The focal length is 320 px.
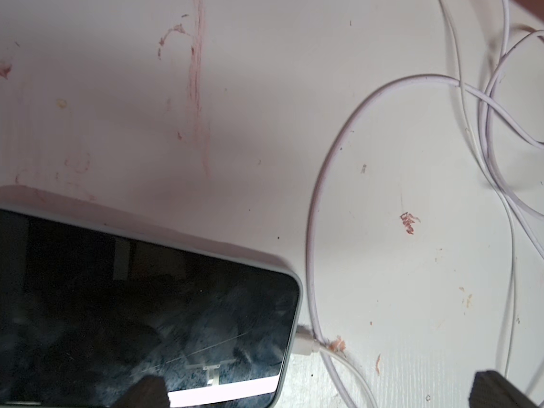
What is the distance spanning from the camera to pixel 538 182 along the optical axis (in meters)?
0.256

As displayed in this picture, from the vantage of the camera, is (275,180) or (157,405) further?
(275,180)

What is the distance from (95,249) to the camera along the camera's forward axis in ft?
0.505

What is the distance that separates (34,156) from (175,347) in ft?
0.332

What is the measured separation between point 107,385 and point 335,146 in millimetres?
162

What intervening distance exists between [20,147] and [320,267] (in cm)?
15.4

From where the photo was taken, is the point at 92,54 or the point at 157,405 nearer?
the point at 157,405

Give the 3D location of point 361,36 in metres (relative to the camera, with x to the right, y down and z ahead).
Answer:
(0.061, -0.105, 0.208)

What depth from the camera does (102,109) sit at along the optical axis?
0.166 metres

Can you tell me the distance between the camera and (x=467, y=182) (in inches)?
9.10

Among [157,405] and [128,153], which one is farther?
[128,153]

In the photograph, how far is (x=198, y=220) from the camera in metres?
0.176

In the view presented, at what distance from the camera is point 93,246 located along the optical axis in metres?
0.154

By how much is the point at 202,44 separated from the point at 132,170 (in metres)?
0.072

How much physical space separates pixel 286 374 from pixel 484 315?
0.165 meters

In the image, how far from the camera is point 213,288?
0.548 ft

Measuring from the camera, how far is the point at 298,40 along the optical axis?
0.195m

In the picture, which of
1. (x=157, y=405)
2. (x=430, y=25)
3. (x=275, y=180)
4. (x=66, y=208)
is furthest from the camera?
(x=430, y=25)

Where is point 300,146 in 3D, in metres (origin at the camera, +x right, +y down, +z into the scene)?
(0.018, -0.032, 0.193)

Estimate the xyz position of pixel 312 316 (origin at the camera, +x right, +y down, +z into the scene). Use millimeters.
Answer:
(25, 63, 191)

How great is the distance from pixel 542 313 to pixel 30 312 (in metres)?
0.356

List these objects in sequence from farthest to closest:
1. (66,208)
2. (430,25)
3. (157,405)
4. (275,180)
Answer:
1. (430,25)
2. (275,180)
3. (66,208)
4. (157,405)

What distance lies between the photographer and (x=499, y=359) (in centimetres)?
23.4
